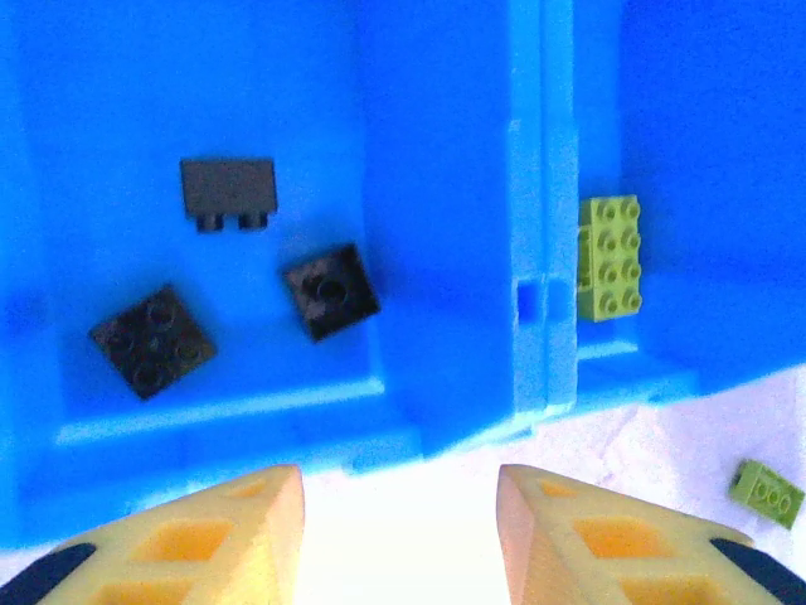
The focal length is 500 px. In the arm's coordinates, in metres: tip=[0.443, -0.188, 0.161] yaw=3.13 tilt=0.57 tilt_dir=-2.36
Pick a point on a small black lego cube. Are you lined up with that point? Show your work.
Small black lego cube: pixel (334, 296)
Where the gripper would land: (272, 369)
Offset right in the image ≈ 0.022 m
Offset up in the image ≈ 0.031 m
Image right, in the arm's axes = (cos(yaw), sin(yaw)) = (cos(3.13), sin(3.13)) = (-1.000, 0.012)
Image up, in the arm's axes = (-sin(yaw), cos(yaw)) = (-0.012, -1.000)
Move = offset right × image right + offset up × image up = 0.022 × (-1.000, 0.012) + 0.031 × (-0.012, -1.000) = (-0.022, -0.031) m
Goal = tip + move = (0.443, -0.188) + (-0.022, -0.031) = (0.421, -0.219) m
Distance to move = √((-0.022)² + (-0.031)²) = 0.038 m
Lined up (within 0.02 m)? 0.038 ≥ 0.02, so no
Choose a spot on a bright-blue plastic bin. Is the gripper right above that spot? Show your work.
Bright-blue plastic bin: pixel (437, 135)
Where the gripper would land: (272, 369)
Offset right in the image ≈ 0.038 m
Offset up in the image ≈ 0.083 m
Image right, in the arm's axes = (cos(yaw), sin(yaw)) = (cos(3.13), sin(3.13)) = (-1.000, 0.012)
Image up, in the arm's axes = (-sin(yaw), cos(yaw)) = (-0.012, -1.000)
Move = offset right × image right + offset up × image up = 0.038 × (-1.000, 0.012) + 0.083 × (-0.012, -1.000) = (-0.039, -0.083) m
Goal = tip + move = (0.443, -0.188) + (-0.039, -0.083) = (0.404, -0.271) m
Distance to move = √((-0.039)² + (-0.083)²) = 0.092 m
Lined up (within 0.02 m)? 0.092 ≥ 0.02, so no
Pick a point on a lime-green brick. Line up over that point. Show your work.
Lime-green brick: pixel (760, 488)
Where the gripper would land: (272, 369)
Offset right in the image ≈ 0.343 m
Offset up in the image ≈ -0.116 m
Image right, in the arm's axes = (cos(yaw), sin(yaw)) = (cos(3.13), sin(3.13)) = (-1.000, 0.012)
Image up, in the arm's axes = (-sin(yaw), cos(yaw)) = (-0.012, -1.000)
Move = offset right × image right + offset up × image up = 0.343 × (-1.000, 0.012) + (-0.116) × (-0.012, -1.000) = (-0.342, 0.120) m
Goal = tip + move = (0.443, -0.188) + (-0.342, 0.120) = (0.101, -0.068) m
Distance to move = √((-0.342)² + 0.120²) = 0.362 m
Lined up to begin with (within 0.02 m)? 0.362 ≥ 0.02, so no
